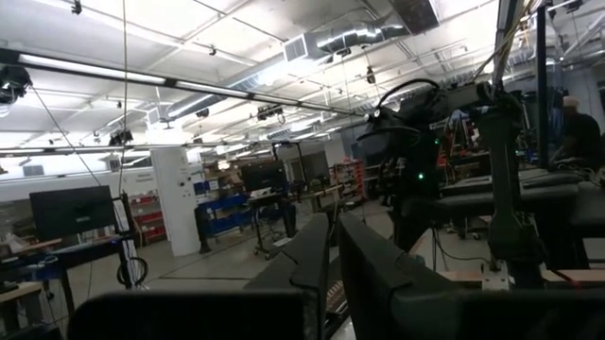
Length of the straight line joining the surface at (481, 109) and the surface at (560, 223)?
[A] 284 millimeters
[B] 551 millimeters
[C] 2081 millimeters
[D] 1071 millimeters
B
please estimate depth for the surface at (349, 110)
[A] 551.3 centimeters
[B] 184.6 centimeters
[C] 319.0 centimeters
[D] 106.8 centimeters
A
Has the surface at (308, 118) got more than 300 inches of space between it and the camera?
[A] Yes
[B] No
B
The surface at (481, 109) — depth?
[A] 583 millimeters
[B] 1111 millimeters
A
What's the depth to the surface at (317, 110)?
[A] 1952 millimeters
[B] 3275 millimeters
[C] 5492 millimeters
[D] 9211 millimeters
C
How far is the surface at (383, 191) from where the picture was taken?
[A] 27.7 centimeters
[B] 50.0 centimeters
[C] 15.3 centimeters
B
